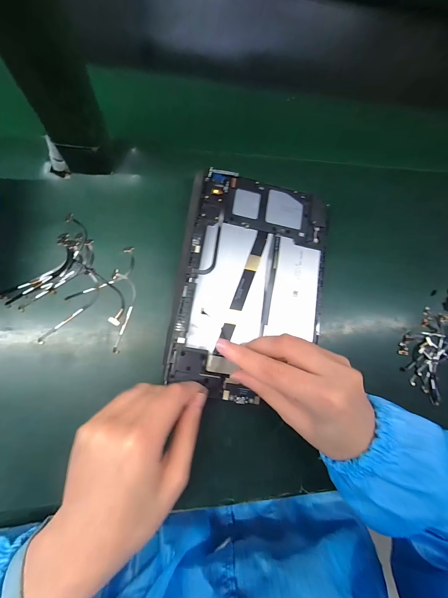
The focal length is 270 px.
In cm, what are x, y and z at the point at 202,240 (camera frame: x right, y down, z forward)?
(-2.2, -6.3, 28.5)

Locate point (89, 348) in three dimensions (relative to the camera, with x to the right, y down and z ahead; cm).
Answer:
(-13.6, 5.0, 27.0)

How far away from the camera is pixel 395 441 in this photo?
7.37 inches

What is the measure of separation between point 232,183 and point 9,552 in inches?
14.12

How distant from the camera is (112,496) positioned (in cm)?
14.7

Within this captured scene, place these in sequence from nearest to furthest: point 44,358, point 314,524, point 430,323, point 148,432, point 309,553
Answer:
1. point 148,432
2. point 309,553
3. point 44,358
4. point 314,524
5. point 430,323

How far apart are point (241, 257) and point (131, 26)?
0.514 meters

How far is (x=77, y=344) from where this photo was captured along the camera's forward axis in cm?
27.0

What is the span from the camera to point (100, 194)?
298mm

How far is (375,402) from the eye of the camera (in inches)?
8.31

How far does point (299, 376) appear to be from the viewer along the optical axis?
0.176 metres

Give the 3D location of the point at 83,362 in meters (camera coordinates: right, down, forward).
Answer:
(-0.140, 0.064, 0.267)

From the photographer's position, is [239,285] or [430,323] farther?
[430,323]

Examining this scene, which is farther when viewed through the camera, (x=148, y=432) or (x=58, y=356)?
(x=58, y=356)

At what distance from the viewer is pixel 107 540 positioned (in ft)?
0.483

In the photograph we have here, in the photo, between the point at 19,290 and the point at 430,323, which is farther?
the point at 430,323

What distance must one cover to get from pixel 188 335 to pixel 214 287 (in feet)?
0.184

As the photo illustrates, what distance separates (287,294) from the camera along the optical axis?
0.946ft

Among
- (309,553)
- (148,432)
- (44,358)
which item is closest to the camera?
(148,432)

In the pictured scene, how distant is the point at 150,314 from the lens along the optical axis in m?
0.285

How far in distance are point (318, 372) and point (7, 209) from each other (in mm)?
337

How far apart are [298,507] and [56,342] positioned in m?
0.341

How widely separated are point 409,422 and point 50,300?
33.9 centimetres
